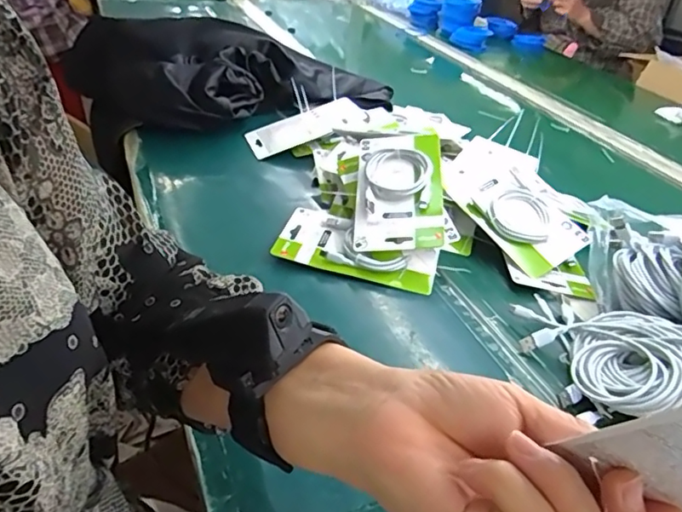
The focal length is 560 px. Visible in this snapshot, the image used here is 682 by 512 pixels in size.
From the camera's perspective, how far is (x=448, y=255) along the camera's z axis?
2.152 feet

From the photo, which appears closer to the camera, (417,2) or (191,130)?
(191,130)

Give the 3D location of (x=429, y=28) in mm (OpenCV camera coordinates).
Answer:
(290, -743, 1810)

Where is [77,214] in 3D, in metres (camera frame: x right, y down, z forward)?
(-0.131, -0.021, 0.286)

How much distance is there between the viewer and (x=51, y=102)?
10.39 inches

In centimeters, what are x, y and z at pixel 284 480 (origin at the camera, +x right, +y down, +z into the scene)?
(-3.9, 15.6, 39.0)

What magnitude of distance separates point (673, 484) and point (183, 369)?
237 millimetres

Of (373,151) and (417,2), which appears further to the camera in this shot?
(417,2)

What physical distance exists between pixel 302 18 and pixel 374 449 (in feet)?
6.953

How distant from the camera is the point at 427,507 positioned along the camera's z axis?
0.710 ft

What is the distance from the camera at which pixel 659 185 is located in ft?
3.180

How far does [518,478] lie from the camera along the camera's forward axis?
0.205 m

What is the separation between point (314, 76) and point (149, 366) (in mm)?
813

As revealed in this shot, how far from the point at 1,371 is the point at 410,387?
16.0cm

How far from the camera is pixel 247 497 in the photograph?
382 millimetres

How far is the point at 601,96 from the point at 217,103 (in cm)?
132.0

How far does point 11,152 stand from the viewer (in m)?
0.248

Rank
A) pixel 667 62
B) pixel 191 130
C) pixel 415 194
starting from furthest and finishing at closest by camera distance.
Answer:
pixel 667 62 → pixel 191 130 → pixel 415 194

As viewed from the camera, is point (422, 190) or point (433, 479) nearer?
point (433, 479)

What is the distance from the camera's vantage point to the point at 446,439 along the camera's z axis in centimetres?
23.7

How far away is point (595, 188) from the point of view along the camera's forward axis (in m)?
1.079

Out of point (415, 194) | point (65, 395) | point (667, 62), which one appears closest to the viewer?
point (65, 395)

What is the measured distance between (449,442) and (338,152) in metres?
0.586
